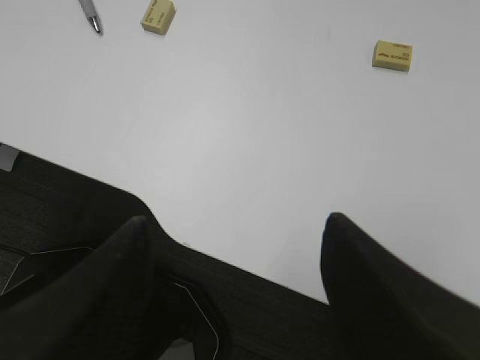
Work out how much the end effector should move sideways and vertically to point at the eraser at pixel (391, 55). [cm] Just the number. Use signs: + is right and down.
(14.5, -2.5)
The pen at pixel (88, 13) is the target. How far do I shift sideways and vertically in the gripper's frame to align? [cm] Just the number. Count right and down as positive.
(-13.8, -6.0)
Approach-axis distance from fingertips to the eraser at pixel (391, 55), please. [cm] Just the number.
24.5
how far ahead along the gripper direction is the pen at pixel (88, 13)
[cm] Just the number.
29.3
